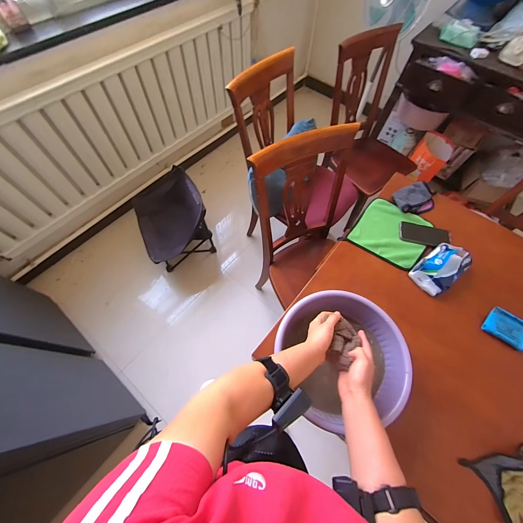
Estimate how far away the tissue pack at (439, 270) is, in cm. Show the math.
Edges: (462, 248), (421, 289)
Real size ≈ 17.3 cm
Apparent size = √((462 − 421)² + (289 − 248)²) = 58 px
Focal length ≈ 240 px
Distance = focal length × real size ÷ apparent size = 240 × 17.3 ÷ 58 = 71.6 cm
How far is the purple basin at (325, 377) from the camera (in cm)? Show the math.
Edges: (342, 291), (342, 436)
Real size ≈ 34.9 cm
Apparent size = 436 − 291 = 145 px
Distance = focal length × real size ÷ apparent size = 240 × 34.9 ÷ 145 = 57.8 cm
